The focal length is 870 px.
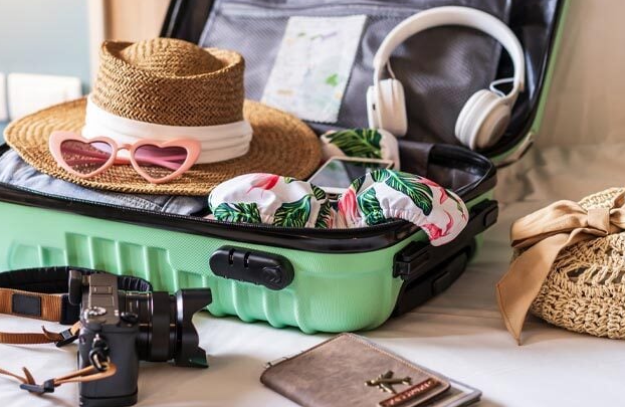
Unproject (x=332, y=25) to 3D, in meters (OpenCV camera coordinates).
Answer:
(0.03, -0.25, 1.21)

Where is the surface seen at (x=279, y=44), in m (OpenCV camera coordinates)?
(-0.05, -0.22, 1.23)

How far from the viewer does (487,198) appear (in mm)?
975

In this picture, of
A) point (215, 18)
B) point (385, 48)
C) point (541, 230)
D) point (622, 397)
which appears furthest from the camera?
point (215, 18)

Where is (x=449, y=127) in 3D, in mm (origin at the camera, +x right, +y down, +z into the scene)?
(176, -98, 1127)

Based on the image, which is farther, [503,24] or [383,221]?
[503,24]

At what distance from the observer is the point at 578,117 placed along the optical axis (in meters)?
1.25

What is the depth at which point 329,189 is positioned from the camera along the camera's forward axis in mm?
948

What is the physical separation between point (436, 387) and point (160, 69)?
45 centimetres

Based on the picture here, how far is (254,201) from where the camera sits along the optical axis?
0.80 m

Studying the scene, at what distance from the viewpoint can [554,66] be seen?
4.03ft

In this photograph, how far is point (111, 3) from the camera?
61.4 inches

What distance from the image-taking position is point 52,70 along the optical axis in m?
1.59

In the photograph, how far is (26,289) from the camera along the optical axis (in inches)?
33.5

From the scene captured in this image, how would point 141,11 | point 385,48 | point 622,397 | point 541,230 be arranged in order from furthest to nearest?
point 141,11 → point 385,48 → point 541,230 → point 622,397

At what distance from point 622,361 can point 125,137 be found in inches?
21.1

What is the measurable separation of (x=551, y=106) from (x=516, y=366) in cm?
59

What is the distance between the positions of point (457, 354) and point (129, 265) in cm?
33

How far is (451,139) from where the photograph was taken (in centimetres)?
112

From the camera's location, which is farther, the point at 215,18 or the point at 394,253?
the point at 215,18

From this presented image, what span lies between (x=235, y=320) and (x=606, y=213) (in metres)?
0.37

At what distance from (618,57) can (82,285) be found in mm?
805

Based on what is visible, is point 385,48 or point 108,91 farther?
point 385,48
